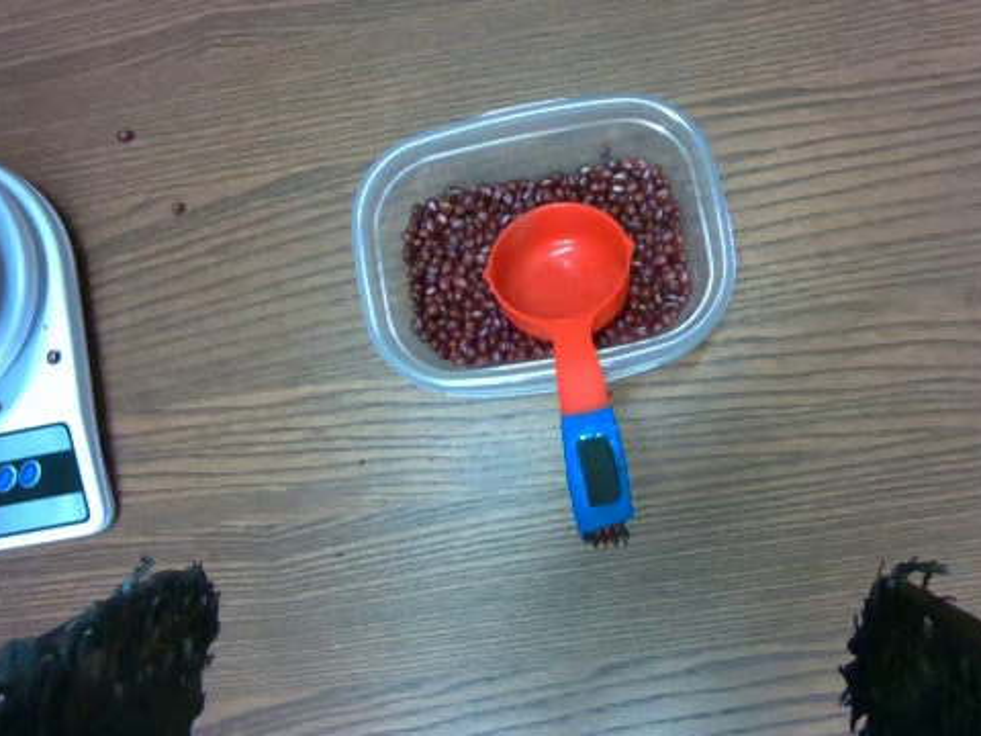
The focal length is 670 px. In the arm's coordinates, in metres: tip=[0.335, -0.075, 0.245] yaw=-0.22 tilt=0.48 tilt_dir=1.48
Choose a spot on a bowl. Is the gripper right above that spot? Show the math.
Bowl: at (522, 142)
Going straight down, the gripper lands at: (573, 475)
Offset right in the image ≈ -0.025 m
Offset up in the image ≈ 0.142 m
Image right, in the arm's axes = (cos(yaw), sin(yaw)) = (cos(-0.22), sin(-0.22)) = (0.976, -0.218)
Image up, in the arm's axes = (-sin(yaw), cos(yaw)) = (0.218, 0.976)
Move = offset right × image right + offset up × image up = -0.025 × (0.976, -0.218) + 0.142 × (0.218, 0.976) = (0.007, 0.144) m
Target = tip + move = (0.335, -0.075) + (0.007, 0.144) = (0.342, 0.069) m
Distance to move = √(0.007² + 0.144²) = 0.144 m
Lined up (within 0.02 m)? 0.144 ≥ 0.02, so no
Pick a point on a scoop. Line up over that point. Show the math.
Scoop: at (563, 248)
Going straight down, the gripper lands at: (573, 475)
Offset right in the image ≈ -0.007 m
Offset up in the image ≈ 0.102 m
Image right, in the arm's axes = (cos(yaw), sin(yaw)) = (cos(-0.22), sin(-0.22)) = (0.976, -0.218)
Image up, in the arm's axes = (-sin(yaw), cos(yaw)) = (0.218, 0.976)
Move = offset right × image right + offset up × image up = -0.007 × (0.976, -0.218) + 0.102 × (0.218, 0.976) = (0.015, 0.101) m
Target = tip + move = (0.335, -0.075) + (0.015, 0.101) = (0.350, 0.026) m
Distance to move = √(0.015² + 0.101²) = 0.102 m
Lined up before moving (within 0.02 m)? 0.102 ≥ 0.02, so no
